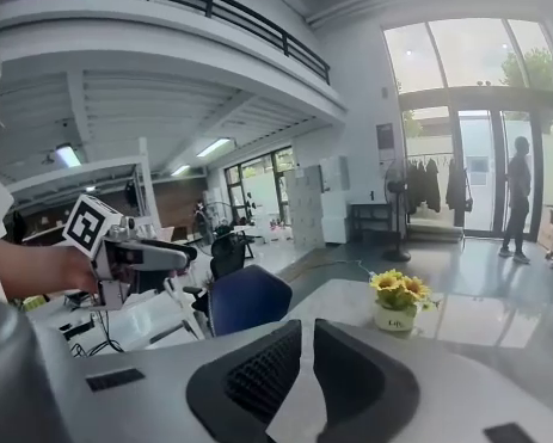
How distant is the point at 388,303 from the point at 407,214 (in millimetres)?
2954

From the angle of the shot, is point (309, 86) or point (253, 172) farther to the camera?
point (253, 172)

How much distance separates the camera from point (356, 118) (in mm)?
2985

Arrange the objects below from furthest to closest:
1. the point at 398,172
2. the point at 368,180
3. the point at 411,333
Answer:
the point at 368,180, the point at 398,172, the point at 411,333

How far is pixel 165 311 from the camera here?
4.530ft

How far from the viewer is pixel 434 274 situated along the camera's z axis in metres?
1.64

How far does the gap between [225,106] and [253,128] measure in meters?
1.33

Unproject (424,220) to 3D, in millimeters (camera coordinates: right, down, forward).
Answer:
(2819, -54, 2743)

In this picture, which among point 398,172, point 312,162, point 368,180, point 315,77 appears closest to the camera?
point 315,77

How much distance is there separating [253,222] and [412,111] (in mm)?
4821

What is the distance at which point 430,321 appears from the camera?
0.39 metres

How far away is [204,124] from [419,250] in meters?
4.24

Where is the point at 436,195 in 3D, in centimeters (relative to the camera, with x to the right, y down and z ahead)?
(252.7, -46.3, 218.2)

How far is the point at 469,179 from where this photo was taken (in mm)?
2029

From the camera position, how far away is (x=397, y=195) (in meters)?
2.11

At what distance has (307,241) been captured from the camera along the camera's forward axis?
3.93m

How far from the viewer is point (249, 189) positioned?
220.42 inches

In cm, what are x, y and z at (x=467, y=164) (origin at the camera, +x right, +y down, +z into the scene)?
(324.6, -107.8, 200.4)

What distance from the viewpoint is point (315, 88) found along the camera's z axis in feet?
7.63

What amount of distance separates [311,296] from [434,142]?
3.54 m

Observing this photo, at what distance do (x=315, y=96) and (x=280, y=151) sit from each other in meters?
2.31

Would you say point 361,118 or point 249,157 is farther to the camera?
point 249,157

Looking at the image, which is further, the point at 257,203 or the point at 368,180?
the point at 257,203
